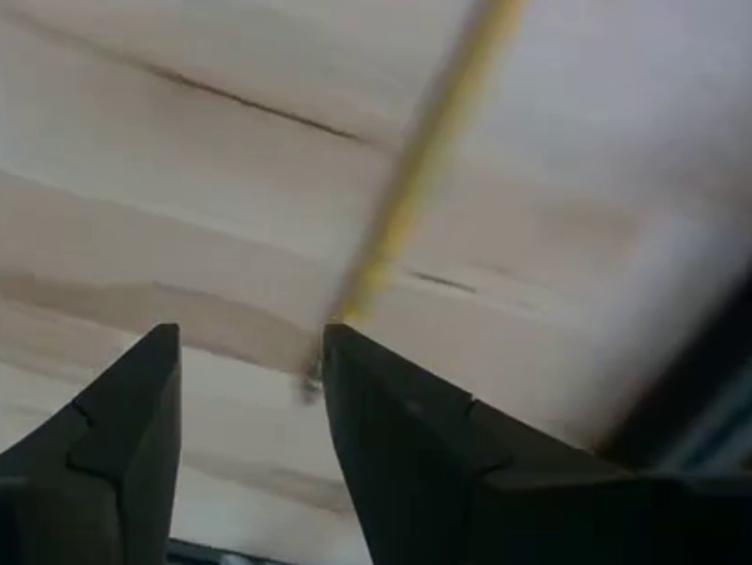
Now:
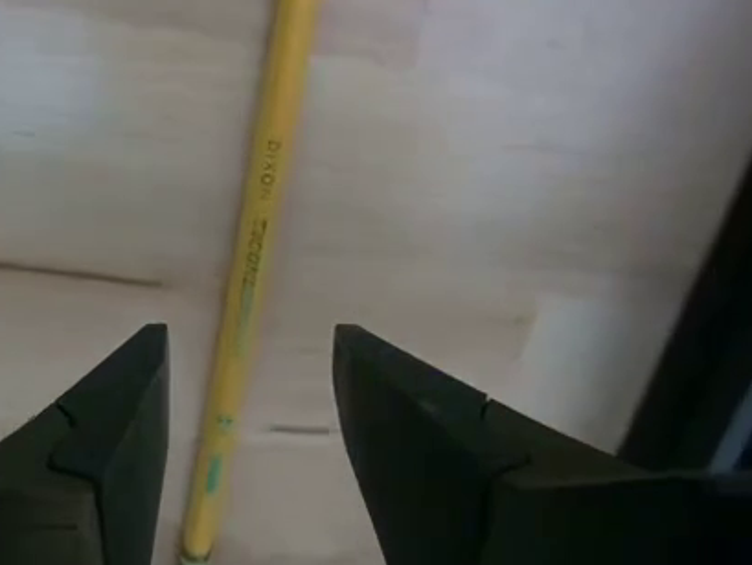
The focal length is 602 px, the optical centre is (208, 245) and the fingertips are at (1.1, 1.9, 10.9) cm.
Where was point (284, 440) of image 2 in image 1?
[425, 286]
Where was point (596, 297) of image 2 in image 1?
[703, 219]
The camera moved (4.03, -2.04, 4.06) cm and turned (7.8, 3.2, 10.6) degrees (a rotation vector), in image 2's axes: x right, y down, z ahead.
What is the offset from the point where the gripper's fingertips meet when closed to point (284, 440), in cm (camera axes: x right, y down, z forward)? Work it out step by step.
Same point in image 1: (425, 286)
Lens distortion: small
With the camera's turn undone = (425, 286) rotated by (-7.8, -3.2, -10.6) degrees = (402, 330)
Shift in x = 402 - 284 = 118 px
Pixels from centre = 402 - 208 = 194 px
Depth = (focal length × move right - pixels from centre × move ahead) / shift = (602 × 4.03 - 194 × 4.06) / 118 = (2426.06 - 787.64) / 118 = 1638.42 / 118 = 13.9 cm
Right of the camera = (x - centre x) × depth / focal length = (284 - 208) × 13.9 / 602 = 1.8 cm
Down from the camera = (y - centre y) × depth / focal length = (440 - 245) × 13.9 / 602 = 4.5 cm
Offset = (right, down, depth) - fingertips = (1.8, 4.5, 13.9) - (1.1, 1.9, 10.9) = (0.7, 2.6, 3.0) cm
If I closed now, would that point be between the fingertips? no
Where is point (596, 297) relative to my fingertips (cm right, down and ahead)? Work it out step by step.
Same point in image 1: (703, 219)
Lens distortion: small
With the camera's turn undone = (703, 219) rotated by (-7.8, -3.2, -10.6) degrees = (641, 217)
Shift in y = 217 - 297 = -80 px
Pixels from centre = 217 - 245 = -28 px
Depth = (focal length × move down - pixels from centre × move ahead) / shift = (602 × (-2.04) - (-28) × 4.06) / (-80) = (-1228.08 - (-113.68)) / (-80) = -1114.4 / (-80) = 13.9 cm
Right of the camera = (x - centre x) × depth / focal length = (596 - 208) × 13.9 / 602 = 9.0 cm
Down from the camera = (y - centre y) × depth / focal length = (297 - 245) × 13.9 / 602 = 1.2 cm
Offset = (right, down, depth) - fingertips = (9.0, 1.2, 13.9) - (1.1, 1.9, 10.9) = (7.9, -0.7, 3.0) cm
If I closed now, would that point be between the fingertips? no
